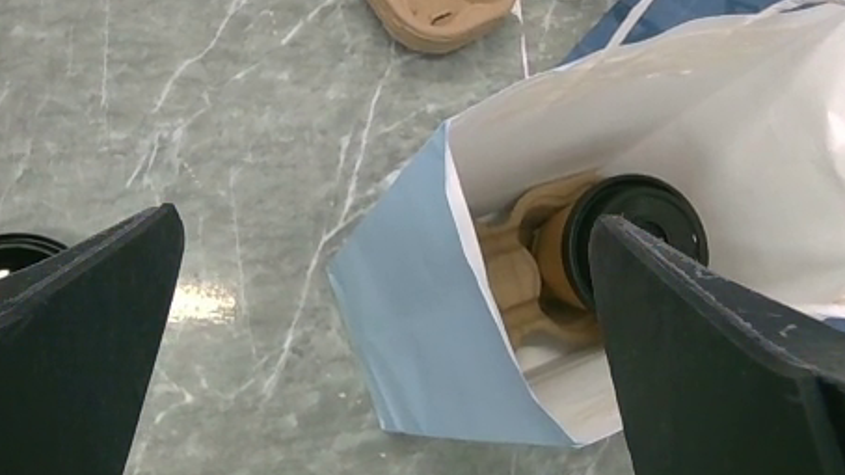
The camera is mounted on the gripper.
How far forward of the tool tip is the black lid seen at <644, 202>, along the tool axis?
15.7cm in the pointing direction.
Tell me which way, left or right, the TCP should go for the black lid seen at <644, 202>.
My answer: right.
